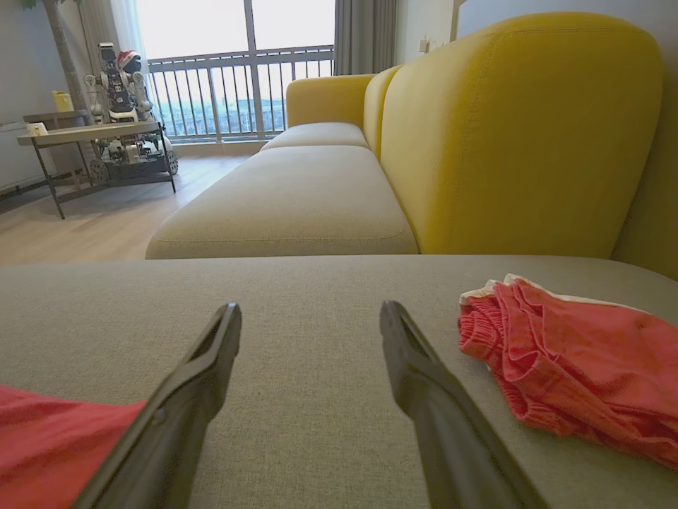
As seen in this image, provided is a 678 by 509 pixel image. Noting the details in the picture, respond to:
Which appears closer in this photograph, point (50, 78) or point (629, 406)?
point (629, 406)

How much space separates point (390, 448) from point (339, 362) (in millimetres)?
79

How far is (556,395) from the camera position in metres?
0.215

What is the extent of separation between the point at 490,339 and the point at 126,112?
3.145m

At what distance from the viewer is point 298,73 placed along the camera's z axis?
144.03 inches

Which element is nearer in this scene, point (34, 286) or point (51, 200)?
point (34, 286)

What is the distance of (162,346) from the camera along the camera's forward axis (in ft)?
0.963

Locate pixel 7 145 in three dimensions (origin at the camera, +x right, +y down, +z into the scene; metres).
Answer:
(-2.155, -0.719, 2.079)

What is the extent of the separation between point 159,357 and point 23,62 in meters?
3.608

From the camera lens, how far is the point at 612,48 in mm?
513

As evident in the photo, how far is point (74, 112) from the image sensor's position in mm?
2542

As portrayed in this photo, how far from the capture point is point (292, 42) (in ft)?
11.711

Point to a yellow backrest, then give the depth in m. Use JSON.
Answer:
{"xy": [517, 128], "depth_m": 0.553}

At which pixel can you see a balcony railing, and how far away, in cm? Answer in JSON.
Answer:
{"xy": [234, 91], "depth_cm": 376.1}

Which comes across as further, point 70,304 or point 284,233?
point 284,233

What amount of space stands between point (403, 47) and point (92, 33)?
2923 mm

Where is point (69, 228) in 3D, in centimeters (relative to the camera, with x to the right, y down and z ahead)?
(-144.0, -14.4, 173.9)

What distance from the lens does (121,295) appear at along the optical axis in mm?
379

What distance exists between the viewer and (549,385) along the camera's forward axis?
0.711ft
